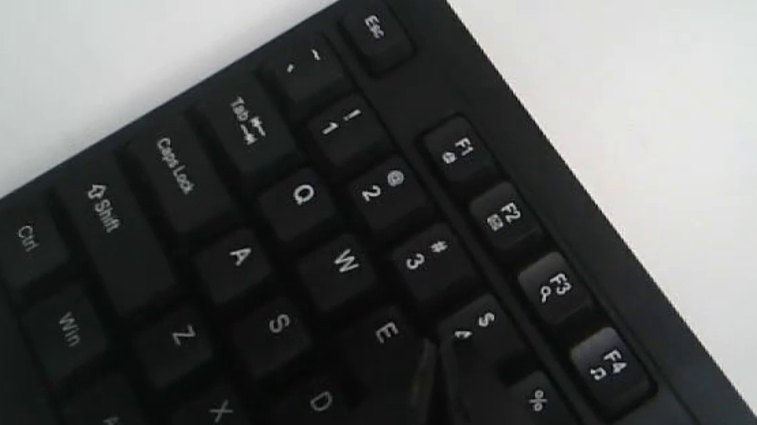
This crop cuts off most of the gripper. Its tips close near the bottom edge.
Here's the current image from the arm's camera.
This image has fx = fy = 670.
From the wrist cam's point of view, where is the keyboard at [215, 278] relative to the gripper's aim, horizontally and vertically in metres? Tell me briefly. Move the gripper 0.048m to the left and 0.012m up.
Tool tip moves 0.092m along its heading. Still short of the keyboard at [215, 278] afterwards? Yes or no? No.
